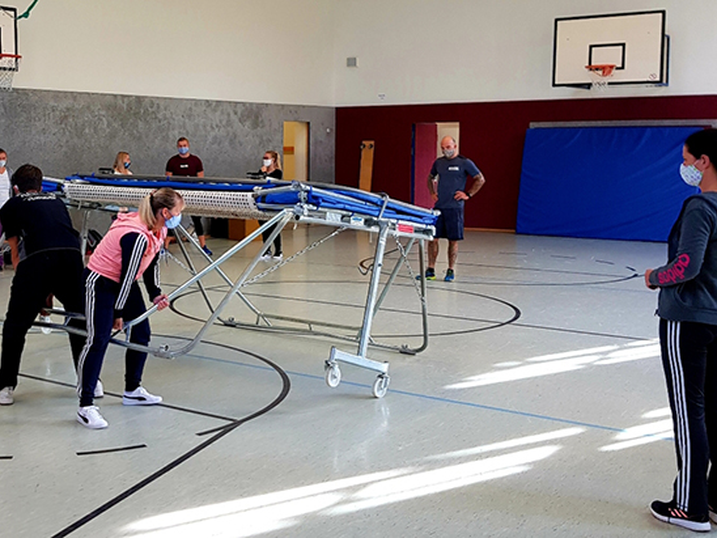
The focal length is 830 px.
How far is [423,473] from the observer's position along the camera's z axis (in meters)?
3.96

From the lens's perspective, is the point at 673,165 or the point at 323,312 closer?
the point at 323,312

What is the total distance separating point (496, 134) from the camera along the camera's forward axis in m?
17.2

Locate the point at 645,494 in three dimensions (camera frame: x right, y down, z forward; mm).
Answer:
(1288, 1009, 3721)

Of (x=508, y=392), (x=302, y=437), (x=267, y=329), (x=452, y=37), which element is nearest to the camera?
(x=302, y=437)

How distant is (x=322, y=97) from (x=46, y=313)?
14.0 m

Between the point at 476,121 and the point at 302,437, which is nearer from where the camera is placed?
the point at 302,437

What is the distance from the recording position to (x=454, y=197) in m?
10.2

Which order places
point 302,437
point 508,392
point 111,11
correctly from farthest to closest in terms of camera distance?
point 111,11, point 508,392, point 302,437

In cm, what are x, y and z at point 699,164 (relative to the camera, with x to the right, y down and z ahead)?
(135, -41, 329)

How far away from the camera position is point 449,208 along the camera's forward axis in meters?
10.2

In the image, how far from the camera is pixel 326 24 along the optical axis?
18.6 m

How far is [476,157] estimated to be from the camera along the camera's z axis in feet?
57.6

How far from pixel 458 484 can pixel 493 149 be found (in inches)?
556

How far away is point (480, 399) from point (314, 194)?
1.64 metres

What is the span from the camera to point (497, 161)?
17.3 metres

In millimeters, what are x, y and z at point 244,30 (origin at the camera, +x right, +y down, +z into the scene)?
(-2238, -4655, 16177)

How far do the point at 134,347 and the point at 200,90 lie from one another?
11420 millimetres

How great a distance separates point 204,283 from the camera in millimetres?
9593

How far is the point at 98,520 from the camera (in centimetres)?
338

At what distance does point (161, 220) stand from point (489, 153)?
13596 millimetres

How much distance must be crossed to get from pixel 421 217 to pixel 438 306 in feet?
8.65

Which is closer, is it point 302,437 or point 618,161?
point 302,437
